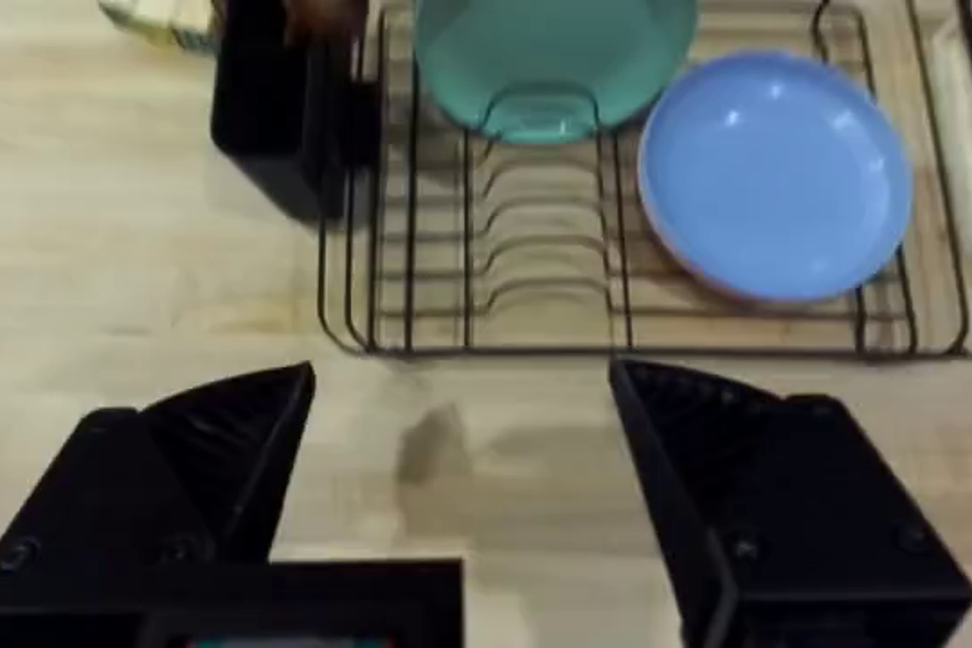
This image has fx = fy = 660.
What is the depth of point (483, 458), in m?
0.438
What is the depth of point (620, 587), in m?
0.418
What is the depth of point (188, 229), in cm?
47.8
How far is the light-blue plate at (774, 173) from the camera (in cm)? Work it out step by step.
Real span ≈ 17.8 cm
Opposite edges: (639, 176), (911, 176)
Span in pixels = 911 − 639 = 272 px
Depth = focal length × real span ÷ span in pixels = 660 × 17.8 ÷ 272 = 43.2 cm
